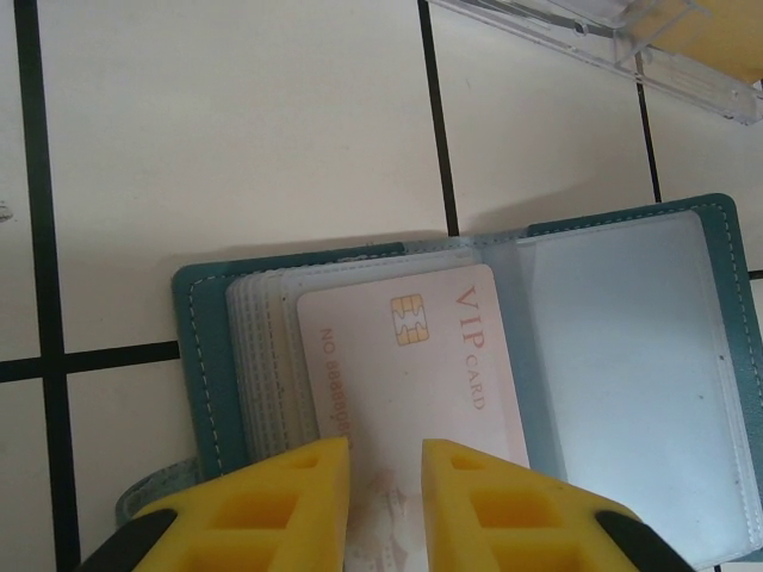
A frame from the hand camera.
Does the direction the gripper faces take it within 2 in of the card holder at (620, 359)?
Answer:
No.
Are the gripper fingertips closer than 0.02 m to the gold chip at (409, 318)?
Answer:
No.
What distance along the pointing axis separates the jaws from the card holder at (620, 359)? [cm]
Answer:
That'd be 4 cm.
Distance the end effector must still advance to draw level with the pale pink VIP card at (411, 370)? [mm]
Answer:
24 mm.
